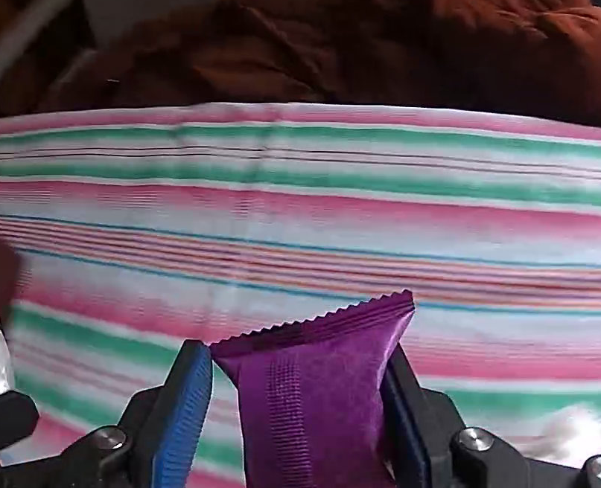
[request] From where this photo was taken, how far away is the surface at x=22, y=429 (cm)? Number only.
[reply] 12.2
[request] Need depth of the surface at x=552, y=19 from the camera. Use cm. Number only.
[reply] 33.4
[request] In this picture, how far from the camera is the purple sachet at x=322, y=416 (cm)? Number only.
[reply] 9.5
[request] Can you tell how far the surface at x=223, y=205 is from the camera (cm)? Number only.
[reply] 32.7
